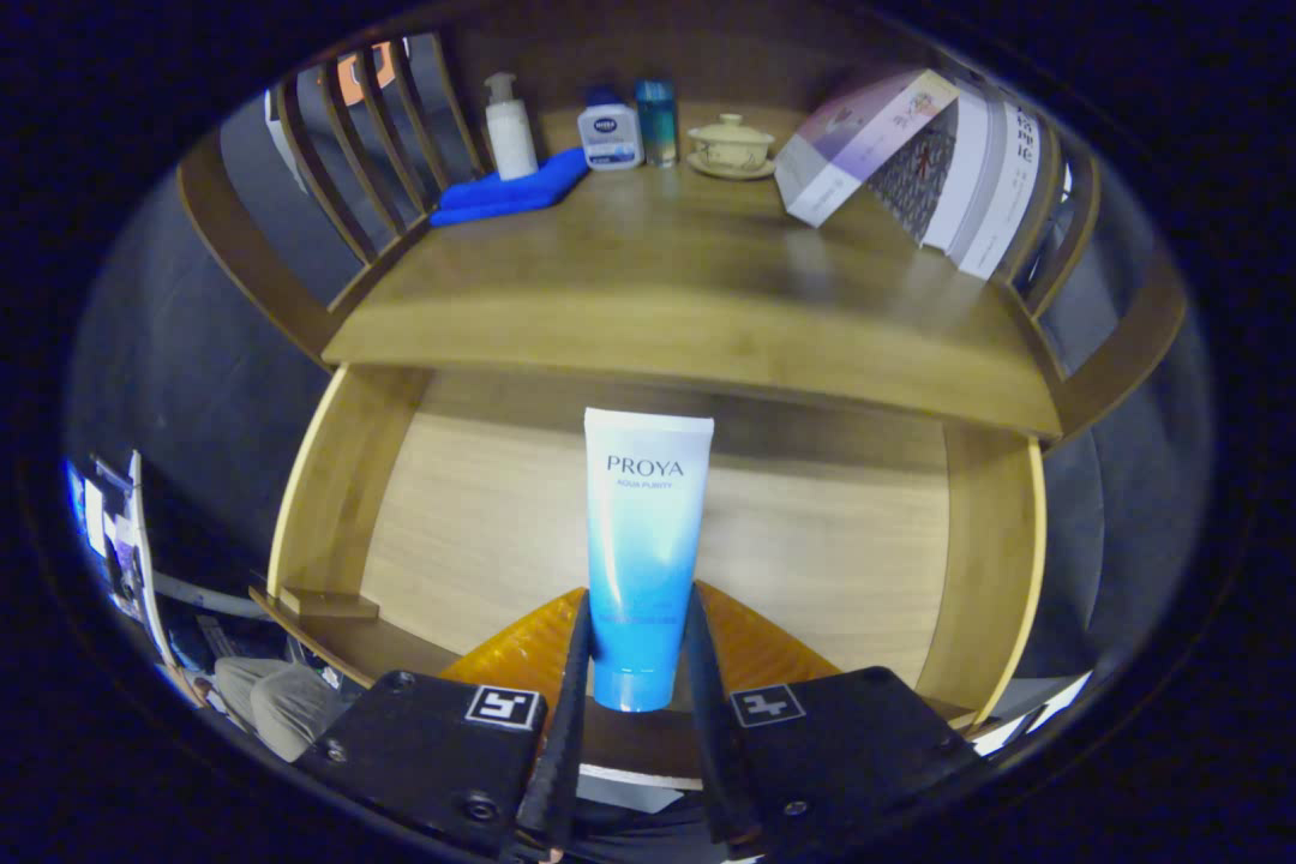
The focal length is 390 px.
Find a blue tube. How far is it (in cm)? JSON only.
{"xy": [643, 552], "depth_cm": 11.5}
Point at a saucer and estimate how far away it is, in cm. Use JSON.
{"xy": [730, 173], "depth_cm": 27.7}
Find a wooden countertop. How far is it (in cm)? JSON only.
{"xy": [682, 264], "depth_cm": 22.0}
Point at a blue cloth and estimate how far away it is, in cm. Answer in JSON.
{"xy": [508, 190], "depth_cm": 27.5}
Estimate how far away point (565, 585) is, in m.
0.240
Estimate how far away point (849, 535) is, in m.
0.233
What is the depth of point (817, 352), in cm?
17.6
